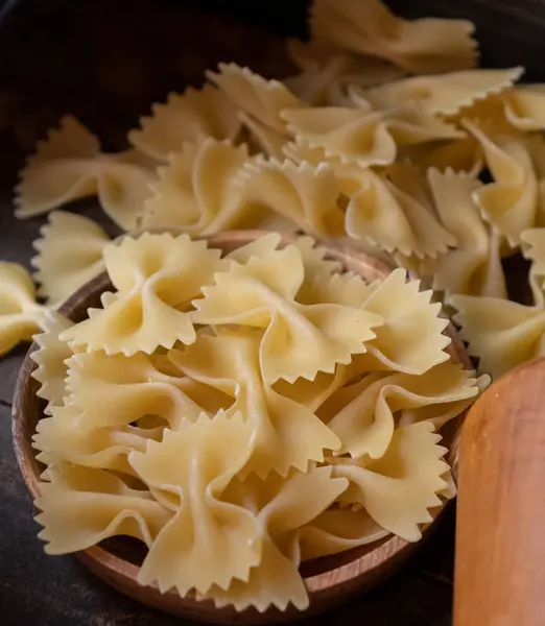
1. Depth-wise, which is further back, the pasta in bowl at (243, 423) or point (375, 25)?
point (375, 25)
2. Camera distance of the scattered pasta piece at (363, 131)?
about 36.7 cm
3. So how far is the bow tie pasta piece at (285, 317) from the pasta in bowl at (243, 423)?
about 2.8 cm
4. I'm trying to tell which is farther from the camera, point (162, 7) or point (382, 243).
point (162, 7)
5. Please report the distance between the lens and the bow tie pasta piece at (285, 317).
about 32.2 cm
